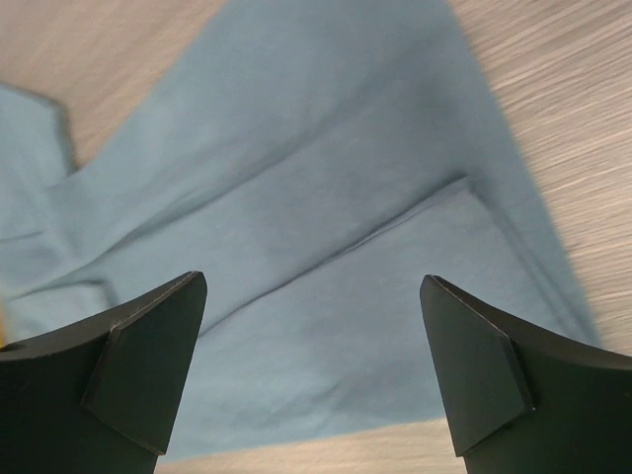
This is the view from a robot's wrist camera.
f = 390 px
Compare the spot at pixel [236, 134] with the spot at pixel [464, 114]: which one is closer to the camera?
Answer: The spot at pixel [464, 114], it seems.
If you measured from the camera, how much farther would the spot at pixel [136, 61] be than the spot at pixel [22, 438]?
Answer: That's about 24.7 cm.
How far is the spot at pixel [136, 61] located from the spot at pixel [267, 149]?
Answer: Just about 13.7 cm.
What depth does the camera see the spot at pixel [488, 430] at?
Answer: Its depth is about 9.1 cm.
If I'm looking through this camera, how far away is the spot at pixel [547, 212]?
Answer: The camera is 21.8 cm from the spot at pixel [547, 212].
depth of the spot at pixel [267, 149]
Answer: Looks like 28.2 cm.
